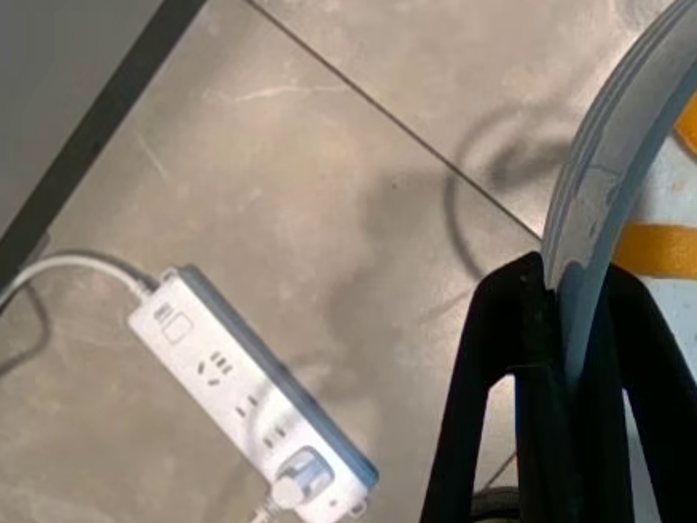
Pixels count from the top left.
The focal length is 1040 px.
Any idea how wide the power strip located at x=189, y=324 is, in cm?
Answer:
around 6.3cm
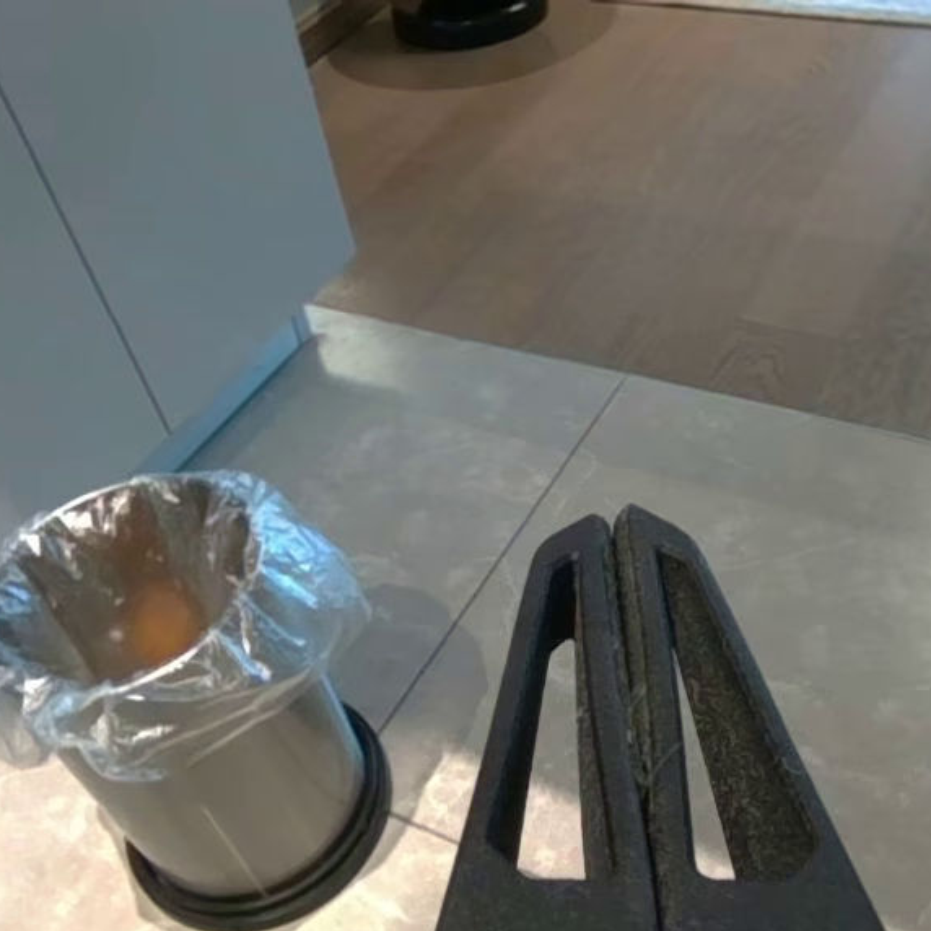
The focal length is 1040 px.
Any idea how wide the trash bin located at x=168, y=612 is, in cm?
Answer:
around 23.0cm
